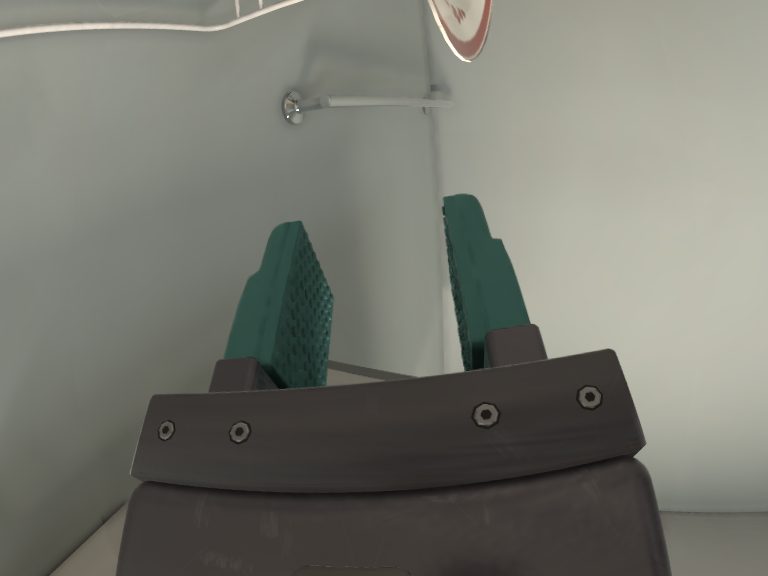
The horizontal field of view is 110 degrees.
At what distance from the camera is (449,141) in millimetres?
1039

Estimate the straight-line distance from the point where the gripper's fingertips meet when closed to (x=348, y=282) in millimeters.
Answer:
564

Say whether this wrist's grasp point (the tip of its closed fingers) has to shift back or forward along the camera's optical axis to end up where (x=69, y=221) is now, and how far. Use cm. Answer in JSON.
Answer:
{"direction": "forward", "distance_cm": 12.0}

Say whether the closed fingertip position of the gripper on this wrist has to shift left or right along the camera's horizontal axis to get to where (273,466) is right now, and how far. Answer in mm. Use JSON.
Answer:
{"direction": "left", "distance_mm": 18}

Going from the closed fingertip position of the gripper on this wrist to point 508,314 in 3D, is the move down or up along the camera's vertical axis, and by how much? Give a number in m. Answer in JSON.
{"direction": "down", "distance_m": 0.017}

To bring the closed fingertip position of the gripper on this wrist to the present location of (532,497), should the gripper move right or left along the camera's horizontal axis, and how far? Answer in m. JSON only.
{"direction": "right", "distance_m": 0.022}

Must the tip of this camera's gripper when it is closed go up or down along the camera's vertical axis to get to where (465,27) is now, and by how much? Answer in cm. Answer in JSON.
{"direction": "up", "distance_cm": 12.8}

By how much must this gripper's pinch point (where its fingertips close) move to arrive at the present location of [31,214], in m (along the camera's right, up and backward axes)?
(-0.268, 0.044, -0.087)

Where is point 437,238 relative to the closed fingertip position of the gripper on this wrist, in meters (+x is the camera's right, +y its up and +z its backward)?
(0.156, 0.132, -1.017)

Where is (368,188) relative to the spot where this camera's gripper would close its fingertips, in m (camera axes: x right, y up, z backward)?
(-0.028, 0.173, -0.596)

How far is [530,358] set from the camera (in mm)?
71

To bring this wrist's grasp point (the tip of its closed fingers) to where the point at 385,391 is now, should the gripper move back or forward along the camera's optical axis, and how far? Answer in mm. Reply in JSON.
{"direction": "back", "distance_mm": 64}

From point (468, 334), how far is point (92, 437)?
0.361m

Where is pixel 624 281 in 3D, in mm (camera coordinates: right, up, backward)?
(674, 18, -983)

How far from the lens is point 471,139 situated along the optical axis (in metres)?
1.012

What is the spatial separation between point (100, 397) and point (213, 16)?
0.407 m

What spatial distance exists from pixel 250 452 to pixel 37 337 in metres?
0.300

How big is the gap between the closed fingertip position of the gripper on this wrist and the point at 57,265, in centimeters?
28.4

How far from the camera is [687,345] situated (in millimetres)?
957

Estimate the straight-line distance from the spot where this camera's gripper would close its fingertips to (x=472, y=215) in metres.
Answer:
0.037
